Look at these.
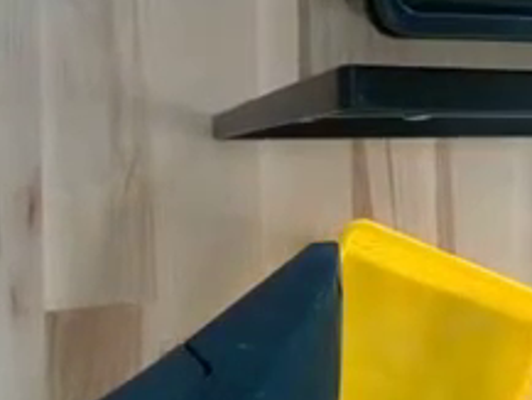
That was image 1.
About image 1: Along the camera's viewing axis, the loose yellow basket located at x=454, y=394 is 389 mm out.
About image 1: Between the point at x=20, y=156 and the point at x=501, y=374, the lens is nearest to the point at x=20, y=156.
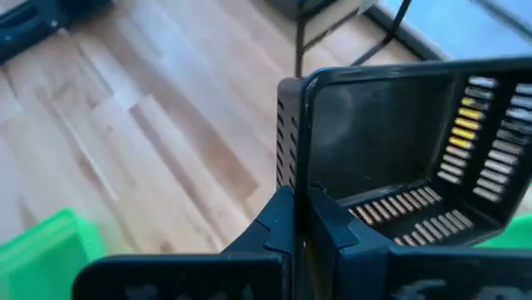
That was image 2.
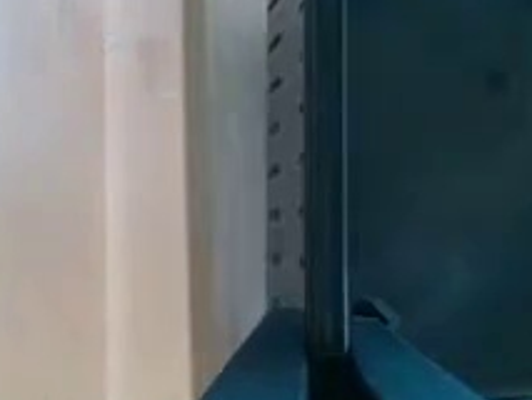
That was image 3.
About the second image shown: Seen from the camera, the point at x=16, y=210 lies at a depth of 380 mm.
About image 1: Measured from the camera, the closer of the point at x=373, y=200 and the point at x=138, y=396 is the point at x=138, y=396.
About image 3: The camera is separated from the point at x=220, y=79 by 326 mm.
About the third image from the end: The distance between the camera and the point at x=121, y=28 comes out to 346 mm.
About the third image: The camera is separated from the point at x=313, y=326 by 95 mm.
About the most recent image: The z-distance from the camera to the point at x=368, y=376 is 82 mm.
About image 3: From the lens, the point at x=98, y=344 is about 278 mm away.
